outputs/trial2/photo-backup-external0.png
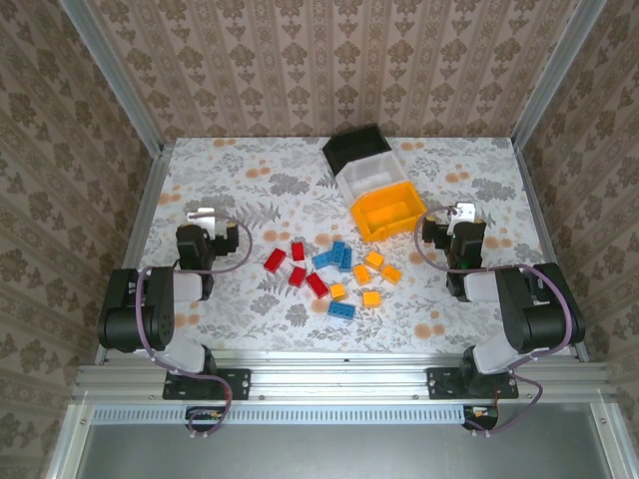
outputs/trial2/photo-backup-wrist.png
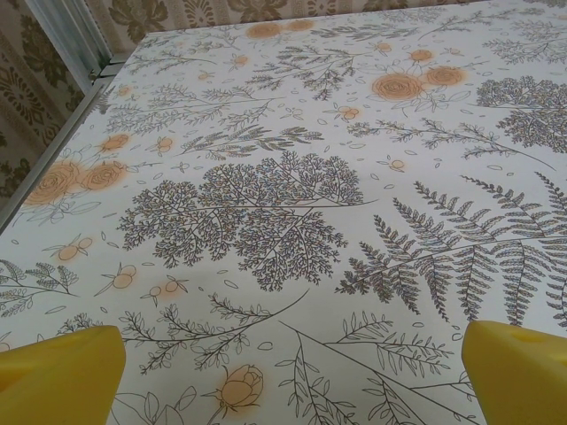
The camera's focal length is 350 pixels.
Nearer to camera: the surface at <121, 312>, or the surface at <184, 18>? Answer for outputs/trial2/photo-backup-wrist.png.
The surface at <121, 312>, I think.

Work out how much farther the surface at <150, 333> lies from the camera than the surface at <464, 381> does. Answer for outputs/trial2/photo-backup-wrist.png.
About 3 centimetres.

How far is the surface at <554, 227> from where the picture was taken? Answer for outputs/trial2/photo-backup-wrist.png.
Its depth is about 18 centimetres.

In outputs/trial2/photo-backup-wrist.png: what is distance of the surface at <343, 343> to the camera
It's roughly 16 centimetres from the lens.

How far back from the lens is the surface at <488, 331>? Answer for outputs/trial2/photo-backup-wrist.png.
Somewhere near 8 centimetres.

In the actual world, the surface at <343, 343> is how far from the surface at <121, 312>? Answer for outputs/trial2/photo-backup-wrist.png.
Roughly 12 centimetres in a straight line.

